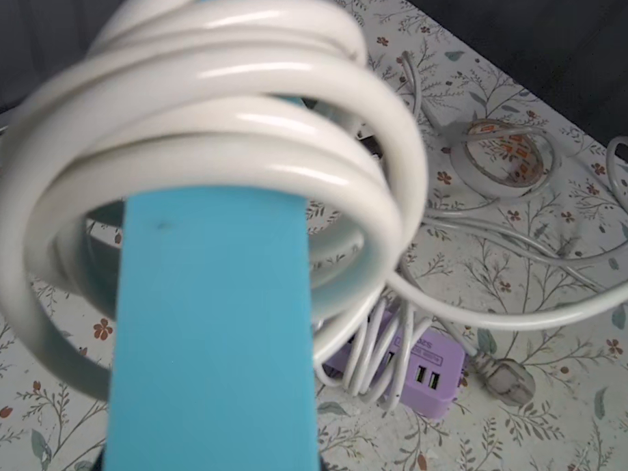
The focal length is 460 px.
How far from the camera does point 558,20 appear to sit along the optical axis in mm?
650

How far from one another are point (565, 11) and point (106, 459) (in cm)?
72.5

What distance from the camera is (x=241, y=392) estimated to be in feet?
0.220

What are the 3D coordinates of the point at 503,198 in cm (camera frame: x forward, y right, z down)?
(57.1, 19.8, -4.2)

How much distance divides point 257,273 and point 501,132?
586mm

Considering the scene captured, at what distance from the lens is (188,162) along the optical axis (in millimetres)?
65

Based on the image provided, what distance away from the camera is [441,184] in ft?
1.832

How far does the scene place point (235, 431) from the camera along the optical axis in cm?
6.6

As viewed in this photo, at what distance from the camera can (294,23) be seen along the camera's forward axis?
7.5 cm

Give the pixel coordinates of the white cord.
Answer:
(210, 120)

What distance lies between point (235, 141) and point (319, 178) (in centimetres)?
1.4

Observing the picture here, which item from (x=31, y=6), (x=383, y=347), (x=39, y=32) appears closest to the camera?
(x=383, y=347)

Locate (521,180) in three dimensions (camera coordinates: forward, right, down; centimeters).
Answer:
(59.0, 22.4, -6.3)

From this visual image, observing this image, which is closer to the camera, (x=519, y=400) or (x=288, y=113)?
(x=288, y=113)

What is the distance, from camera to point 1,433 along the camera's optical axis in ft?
1.044

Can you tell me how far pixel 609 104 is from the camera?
66.9cm

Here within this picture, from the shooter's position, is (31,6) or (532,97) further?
(532,97)

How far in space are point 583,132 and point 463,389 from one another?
0.381 meters
